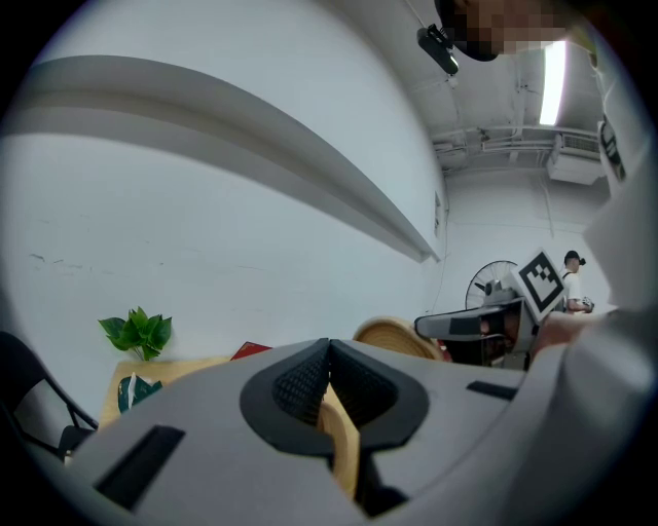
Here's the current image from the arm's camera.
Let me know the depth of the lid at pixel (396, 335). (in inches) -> 7.6
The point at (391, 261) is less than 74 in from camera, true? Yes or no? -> yes
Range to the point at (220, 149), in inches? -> 14.0
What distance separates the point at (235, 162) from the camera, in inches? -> 15.7
